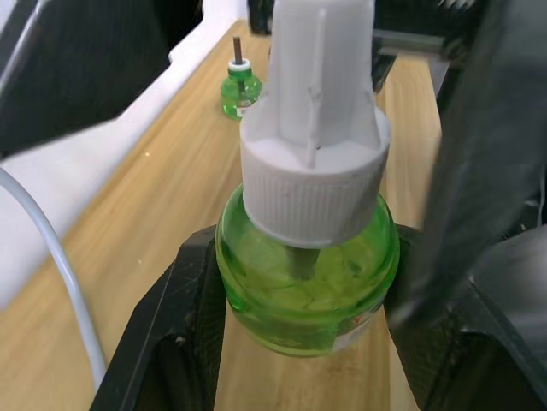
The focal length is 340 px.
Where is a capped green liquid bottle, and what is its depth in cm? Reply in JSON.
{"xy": [305, 282], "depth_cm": 6.5}
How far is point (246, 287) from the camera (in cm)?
6.8
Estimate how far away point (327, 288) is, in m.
0.066
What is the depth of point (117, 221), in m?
0.256
